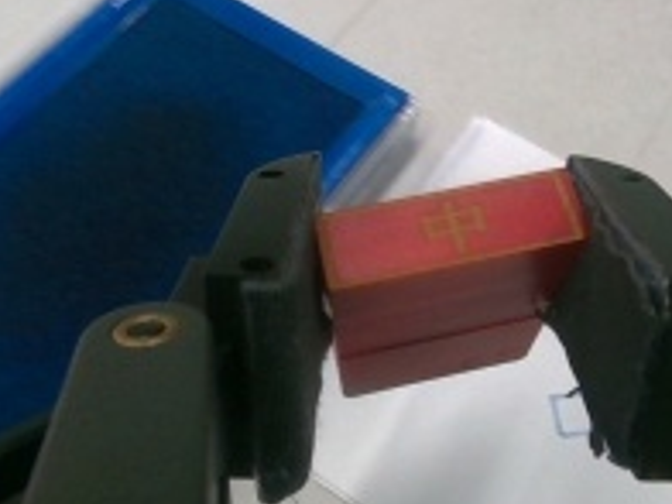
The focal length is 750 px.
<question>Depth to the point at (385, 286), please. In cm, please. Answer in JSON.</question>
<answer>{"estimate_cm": 8}</answer>
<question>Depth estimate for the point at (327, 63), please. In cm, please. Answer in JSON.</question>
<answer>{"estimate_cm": 20}</answer>
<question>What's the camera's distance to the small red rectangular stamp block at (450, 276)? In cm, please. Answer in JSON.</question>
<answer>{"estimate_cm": 8}</answer>
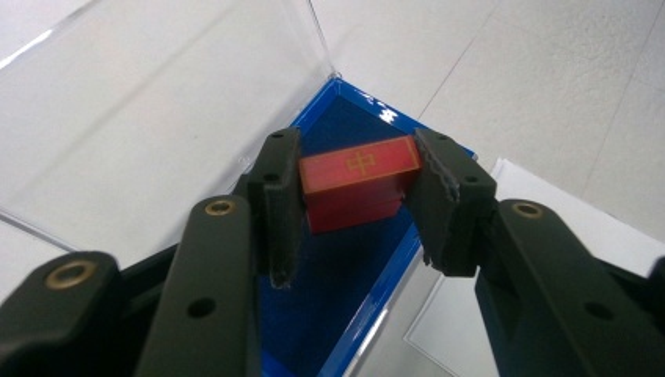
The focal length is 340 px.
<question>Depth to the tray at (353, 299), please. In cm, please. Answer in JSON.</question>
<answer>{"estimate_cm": 14}</answer>
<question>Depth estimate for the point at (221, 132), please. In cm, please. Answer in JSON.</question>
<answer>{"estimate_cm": 18}</answer>
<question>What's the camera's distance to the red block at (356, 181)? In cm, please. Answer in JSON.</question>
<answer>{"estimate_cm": 8}</answer>
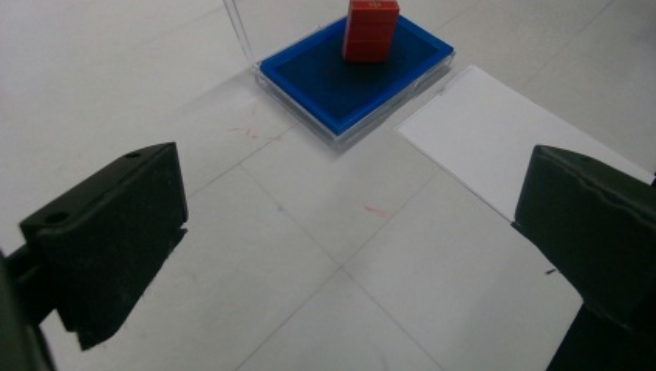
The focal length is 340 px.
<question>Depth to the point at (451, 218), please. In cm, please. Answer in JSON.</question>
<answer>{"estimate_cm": 21}</answer>
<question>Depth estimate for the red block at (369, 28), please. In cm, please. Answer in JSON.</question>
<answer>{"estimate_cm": 23}</answer>
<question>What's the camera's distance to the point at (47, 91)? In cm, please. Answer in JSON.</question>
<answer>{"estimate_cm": 24}</answer>
